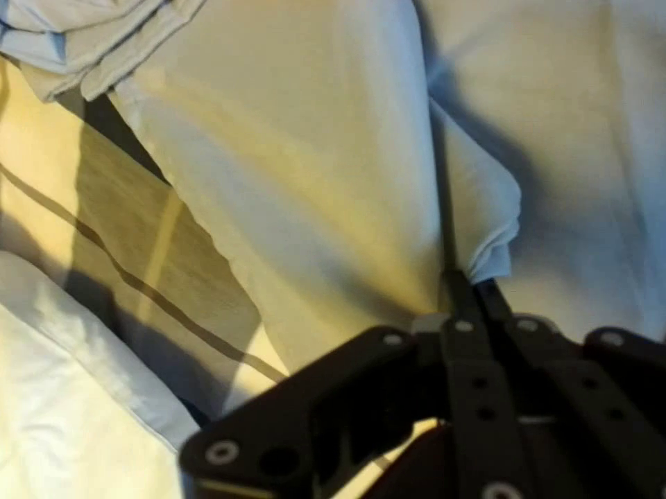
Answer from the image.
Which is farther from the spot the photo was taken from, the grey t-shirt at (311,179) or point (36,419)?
Point (36,419)

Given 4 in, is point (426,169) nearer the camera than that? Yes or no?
No

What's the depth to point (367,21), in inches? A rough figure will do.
7 in

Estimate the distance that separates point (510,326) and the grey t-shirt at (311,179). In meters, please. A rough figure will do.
0.11 m

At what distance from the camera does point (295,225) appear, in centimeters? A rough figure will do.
22 cm

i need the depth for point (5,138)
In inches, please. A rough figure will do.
14 in

